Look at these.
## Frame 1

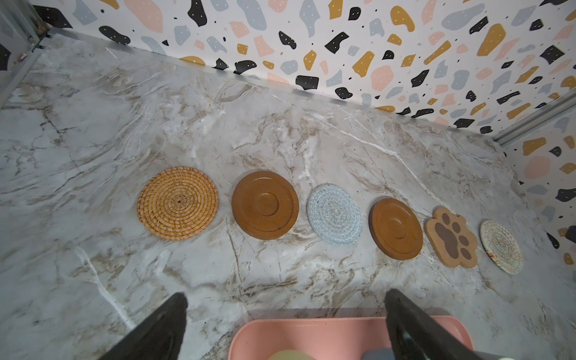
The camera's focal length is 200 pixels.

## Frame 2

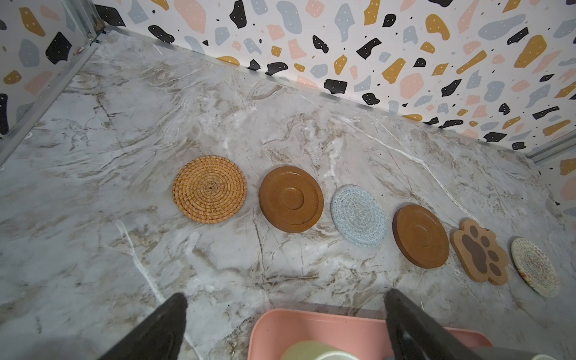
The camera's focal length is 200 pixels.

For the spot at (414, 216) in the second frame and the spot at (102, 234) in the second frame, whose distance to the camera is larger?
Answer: the spot at (414, 216) in the second frame
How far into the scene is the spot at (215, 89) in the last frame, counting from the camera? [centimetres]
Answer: Approximately 40.2 cm.
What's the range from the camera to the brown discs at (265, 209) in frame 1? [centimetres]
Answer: Roughly 32.7 cm.
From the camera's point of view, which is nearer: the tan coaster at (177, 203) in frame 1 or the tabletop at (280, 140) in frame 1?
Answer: Should be the tan coaster.
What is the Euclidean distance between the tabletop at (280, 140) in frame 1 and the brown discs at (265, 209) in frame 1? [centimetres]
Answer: Close to 14.1 cm.
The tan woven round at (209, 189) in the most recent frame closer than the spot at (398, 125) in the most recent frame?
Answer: Yes.
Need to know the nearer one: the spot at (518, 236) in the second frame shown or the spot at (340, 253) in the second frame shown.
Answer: The spot at (340, 253) in the second frame shown is nearer the lens.
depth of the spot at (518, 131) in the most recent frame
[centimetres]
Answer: Looks like 56.4 cm.
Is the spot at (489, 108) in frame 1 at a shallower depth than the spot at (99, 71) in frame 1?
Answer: No.
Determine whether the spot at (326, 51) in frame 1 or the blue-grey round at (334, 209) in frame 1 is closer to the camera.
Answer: Going with the blue-grey round at (334, 209) in frame 1.
